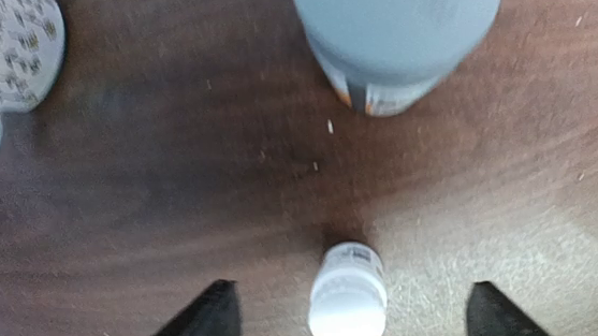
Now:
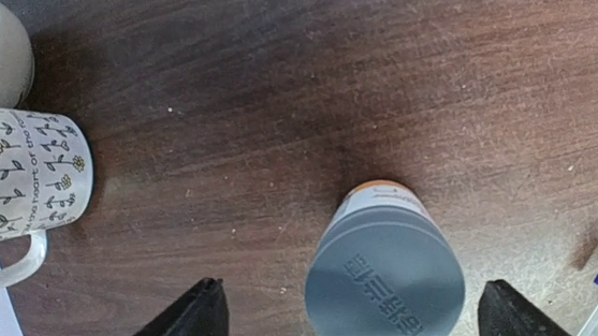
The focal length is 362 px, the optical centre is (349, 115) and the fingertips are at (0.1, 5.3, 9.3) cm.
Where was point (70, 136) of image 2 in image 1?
[45, 4]
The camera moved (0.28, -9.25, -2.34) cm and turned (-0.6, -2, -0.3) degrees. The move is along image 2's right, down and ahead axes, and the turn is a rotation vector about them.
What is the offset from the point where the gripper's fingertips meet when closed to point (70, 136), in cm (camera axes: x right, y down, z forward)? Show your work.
In image 1: (45, 4)
Lens distortion: too large to triangulate
Depth ≈ 20.6 cm
Right of the camera ≈ -20.1 cm
Down from the camera ≈ 1.5 cm
From the fingertips = (right, down, depth) − fingertips = (-20.1, 1.5, 20.6) − (0.1, 5.3, 9.3) = (-20.2, -3.8, 11.3) cm
Would closing now pinch that exact spot? no
